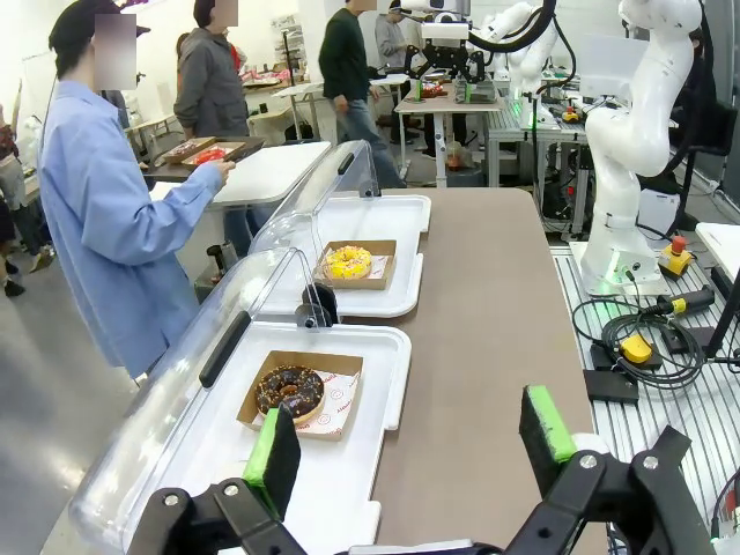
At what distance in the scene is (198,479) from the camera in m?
0.45

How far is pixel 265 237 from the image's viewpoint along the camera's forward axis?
59.6 centimetres

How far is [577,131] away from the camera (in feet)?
6.67

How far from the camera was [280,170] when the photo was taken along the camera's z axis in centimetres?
147.7

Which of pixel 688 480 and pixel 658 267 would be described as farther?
pixel 658 267

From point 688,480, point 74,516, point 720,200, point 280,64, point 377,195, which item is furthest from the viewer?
point 280,64

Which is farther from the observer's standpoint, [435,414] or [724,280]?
[724,280]

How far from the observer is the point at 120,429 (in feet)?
1.12

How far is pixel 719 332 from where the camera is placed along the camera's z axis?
1.744ft

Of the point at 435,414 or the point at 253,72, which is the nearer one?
the point at 435,414

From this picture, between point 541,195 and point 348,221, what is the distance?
181.9 cm

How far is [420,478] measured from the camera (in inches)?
17.40

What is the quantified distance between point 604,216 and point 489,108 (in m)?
1.43

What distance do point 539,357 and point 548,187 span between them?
2.37m

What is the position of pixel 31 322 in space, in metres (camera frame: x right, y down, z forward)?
(-2.521, 0.295, 2.401)

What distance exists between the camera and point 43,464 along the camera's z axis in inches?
55.50

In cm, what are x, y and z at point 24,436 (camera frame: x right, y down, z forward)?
(-179.4, 80.2, 153.9)

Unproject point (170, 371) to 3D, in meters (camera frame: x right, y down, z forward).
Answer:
(-0.196, 0.088, 0.376)

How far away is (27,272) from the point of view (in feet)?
10.25

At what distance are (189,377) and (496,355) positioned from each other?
42.3 centimetres

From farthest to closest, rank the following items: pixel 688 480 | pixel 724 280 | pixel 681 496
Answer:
1. pixel 724 280
2. pixel 688 480
3. pixel 681 496

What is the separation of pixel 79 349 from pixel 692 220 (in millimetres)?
4196

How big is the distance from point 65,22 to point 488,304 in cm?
101.7
